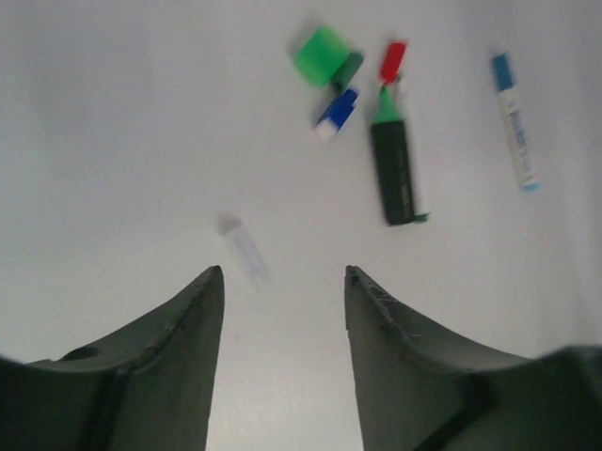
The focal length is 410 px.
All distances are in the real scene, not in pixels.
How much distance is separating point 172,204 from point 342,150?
12.2 cm

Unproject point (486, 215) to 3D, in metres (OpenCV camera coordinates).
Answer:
(0.157, -0.008, 0.347)

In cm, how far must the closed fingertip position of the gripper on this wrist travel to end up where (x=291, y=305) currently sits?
11.2

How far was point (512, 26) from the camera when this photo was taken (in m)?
0.375

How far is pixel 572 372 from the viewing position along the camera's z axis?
0.115 feet

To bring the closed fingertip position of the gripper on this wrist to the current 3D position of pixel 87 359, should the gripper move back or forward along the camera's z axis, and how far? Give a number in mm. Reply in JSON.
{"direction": "back", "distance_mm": 83}

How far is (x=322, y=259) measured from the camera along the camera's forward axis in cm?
26.8

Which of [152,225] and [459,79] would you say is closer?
[152,225]

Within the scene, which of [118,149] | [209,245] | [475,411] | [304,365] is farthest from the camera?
[304,365]

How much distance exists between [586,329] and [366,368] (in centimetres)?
41.6

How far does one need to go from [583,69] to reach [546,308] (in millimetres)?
253

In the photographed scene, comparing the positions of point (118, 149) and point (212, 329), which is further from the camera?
point (118, 149)

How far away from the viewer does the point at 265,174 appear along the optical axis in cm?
25.1

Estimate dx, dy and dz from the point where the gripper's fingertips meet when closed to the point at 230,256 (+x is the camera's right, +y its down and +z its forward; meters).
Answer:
(-0.035, 0.000, 0.089)

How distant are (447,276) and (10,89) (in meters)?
0.307

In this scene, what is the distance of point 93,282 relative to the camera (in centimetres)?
20.2

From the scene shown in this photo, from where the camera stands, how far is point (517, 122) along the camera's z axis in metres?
0.360

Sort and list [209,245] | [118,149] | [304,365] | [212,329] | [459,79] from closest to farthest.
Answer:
[212,329] → [118,149] → [209,245] → [304,365] → [459,79]

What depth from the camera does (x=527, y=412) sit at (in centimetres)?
4.2

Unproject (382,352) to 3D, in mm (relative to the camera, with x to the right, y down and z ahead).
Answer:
(17, 27, 88)

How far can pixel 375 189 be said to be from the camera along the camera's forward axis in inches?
11.45

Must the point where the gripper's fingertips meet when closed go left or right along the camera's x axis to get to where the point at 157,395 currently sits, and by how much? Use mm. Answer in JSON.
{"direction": "left", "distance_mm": 19}

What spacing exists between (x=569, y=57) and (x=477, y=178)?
19.6 cm

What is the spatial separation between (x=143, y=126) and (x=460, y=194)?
24.7cm

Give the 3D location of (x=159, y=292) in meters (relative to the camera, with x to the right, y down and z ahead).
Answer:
(-0.077, 0.037, 0.218)

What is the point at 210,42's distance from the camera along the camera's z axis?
236 mm

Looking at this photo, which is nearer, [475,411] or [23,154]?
[475,411]
